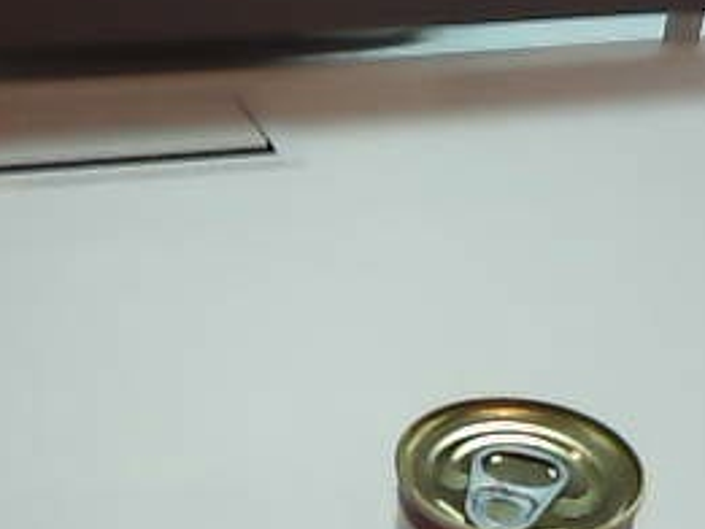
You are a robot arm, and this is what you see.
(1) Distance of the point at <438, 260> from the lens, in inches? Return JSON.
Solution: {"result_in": 20.8}
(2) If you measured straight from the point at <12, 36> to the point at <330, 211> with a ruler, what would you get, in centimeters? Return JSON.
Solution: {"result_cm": 24.2}
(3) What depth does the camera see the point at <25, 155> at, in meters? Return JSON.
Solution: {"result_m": 0.618}
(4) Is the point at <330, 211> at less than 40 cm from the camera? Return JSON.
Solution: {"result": false}
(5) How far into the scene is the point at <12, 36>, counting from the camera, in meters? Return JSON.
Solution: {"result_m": 0.696}
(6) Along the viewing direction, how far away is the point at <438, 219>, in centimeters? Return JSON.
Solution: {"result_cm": 56.8}
